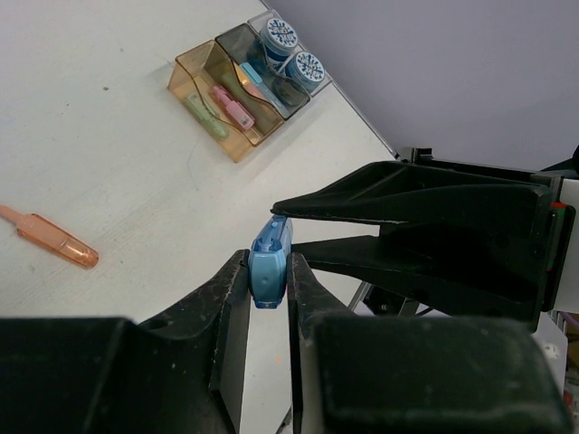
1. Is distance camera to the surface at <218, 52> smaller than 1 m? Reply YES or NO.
YES
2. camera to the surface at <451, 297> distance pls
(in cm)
16.6 cm
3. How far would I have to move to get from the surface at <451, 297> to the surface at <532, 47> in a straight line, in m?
0.607 m
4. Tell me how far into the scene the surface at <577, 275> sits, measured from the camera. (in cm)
14.9 cm
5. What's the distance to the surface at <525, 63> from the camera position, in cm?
58.8 cm
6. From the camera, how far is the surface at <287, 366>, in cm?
49.3 cm
